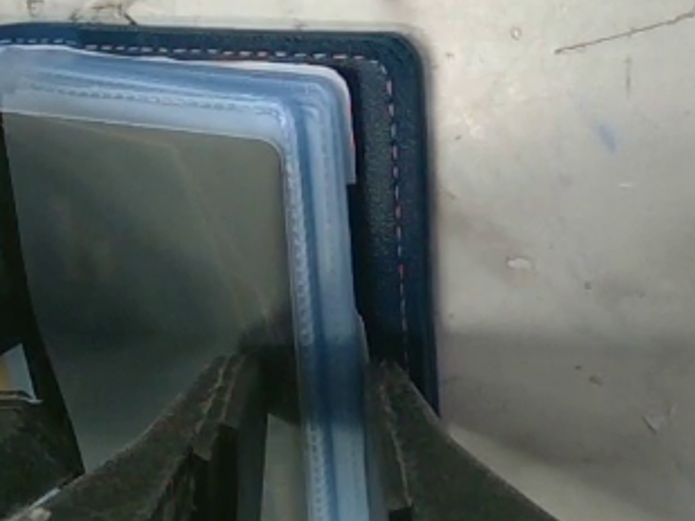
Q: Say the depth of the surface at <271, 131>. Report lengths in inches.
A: 5.2 inches
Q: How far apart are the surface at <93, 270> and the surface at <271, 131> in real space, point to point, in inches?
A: 1.7 inches
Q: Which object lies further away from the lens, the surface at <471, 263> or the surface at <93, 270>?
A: the surface at <93, 270>
